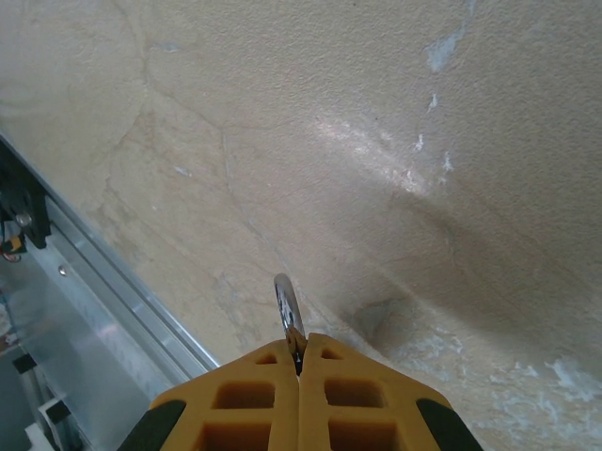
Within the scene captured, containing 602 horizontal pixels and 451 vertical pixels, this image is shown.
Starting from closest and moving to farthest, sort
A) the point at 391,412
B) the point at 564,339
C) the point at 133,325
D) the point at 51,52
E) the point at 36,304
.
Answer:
the point at 391,412 < the point at 564,339 < the point at 51,52 < the point at 133,325 < the point at 36,304

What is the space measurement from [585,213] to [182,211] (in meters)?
0.143

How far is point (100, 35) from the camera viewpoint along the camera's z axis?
155mm

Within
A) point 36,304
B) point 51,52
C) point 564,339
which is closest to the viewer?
point 564,339

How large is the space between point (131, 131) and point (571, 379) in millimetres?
180

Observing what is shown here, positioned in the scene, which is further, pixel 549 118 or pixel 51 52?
pixel 51 52

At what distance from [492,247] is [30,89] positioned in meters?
0.263

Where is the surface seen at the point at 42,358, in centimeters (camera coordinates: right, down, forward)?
(-40.1, 21.2, 57.5)

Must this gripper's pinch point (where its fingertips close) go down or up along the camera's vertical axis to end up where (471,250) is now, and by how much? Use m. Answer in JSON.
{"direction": "up", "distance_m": 0.027}

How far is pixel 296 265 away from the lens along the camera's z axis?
0.131 m

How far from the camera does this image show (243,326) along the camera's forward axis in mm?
169

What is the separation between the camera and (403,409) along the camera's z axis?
0.202ft

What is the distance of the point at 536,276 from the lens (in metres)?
0.083

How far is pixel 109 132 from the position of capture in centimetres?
18.0

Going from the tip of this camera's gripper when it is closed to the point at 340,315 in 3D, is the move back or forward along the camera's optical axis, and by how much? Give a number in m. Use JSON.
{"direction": "forward", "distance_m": 0.033}

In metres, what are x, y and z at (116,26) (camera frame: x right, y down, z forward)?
(-0.072, -0.078, 0.146)

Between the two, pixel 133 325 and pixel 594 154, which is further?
pixel 133 325

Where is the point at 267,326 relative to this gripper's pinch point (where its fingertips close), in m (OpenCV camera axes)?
(-0.014, 0.010, 0.063)

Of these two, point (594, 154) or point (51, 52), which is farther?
point (51, 52)

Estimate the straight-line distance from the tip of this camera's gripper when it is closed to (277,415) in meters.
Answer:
0.034

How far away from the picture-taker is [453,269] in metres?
0.095

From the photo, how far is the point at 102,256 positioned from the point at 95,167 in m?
0.073

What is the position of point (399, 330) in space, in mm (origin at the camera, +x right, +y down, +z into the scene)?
(31, 33, 113)

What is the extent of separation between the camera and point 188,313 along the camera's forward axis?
0.200 m

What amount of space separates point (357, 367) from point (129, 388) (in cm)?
32.2

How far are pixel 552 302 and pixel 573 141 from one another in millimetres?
36

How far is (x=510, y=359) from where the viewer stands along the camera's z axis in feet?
0.308
